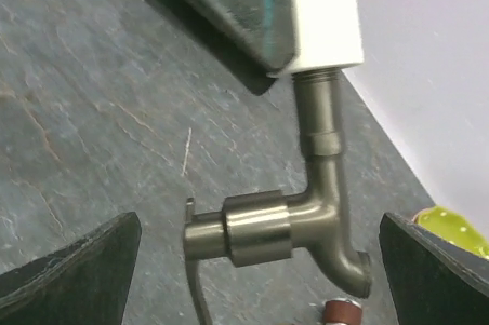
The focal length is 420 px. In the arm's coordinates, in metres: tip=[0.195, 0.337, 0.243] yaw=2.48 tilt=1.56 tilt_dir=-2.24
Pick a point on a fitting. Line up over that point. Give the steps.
Fitting: at (326, 7)
Spot straight below the gripper: (228, 248)
Offset right in the picture: about -0.003 m
Offset up in the picture: about 0.065 m
Picture right, in the arm's axes = (cos(yaw), sin(yaw)) = (cos(2.48), sin(2.48)) = (-0.789, 0.614)
Picture up, in the arm's axes = (-sin(yaw), cos(yaw)) = (-0.614, -0.789)
Move = offset right * picture right + offset up * picture up = -0.003 * (-0.789, 0.614) + 0.065 * (-0.614, -0.789) = (-0.038, -0.053) m
Target = tip + move = (0.195, 0.337) + (-0.038, -0.053) = (0.157, 0.284) m
Length of the move = sqrt((-0.038)^2 + (-0.053)^2) = 0.065 m
Lined up before the move (within 0.02 m)? 0.065 >= 0.02, so no
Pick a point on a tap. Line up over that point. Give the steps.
Tap: at (299, 229)
Spot straight below the gripper: (228, 248)
Offset right in the picture: about 0.023 m
Offset up in the picture: about 0.008 m
Picture right, in the arm's axes = (cos(yaw), sin(yaw)) = (cos(2.48), sin(2.48)) = (-0.789, 0.614)
Picture up, in the arm's axes = (-sin(yaw), cos(yaw)) = (-0.614, -0.789)
Move = offset right * picture right + offset up * picture up = 0.023 * (-0.789, 0.614) + 0.008 * (-0.614, -0.789) = (-0.023, 0.008) m
Target = tip + move = (0.195, 0.337) + (-0.023, 0.008) = (0.172, 0.345) m
Length of the move = sqrt((-0.023)^2 + 0.008^2) = 0.024 m
Lined up before the move (within 0.02 m)? 0.024 >= 0.02, so no
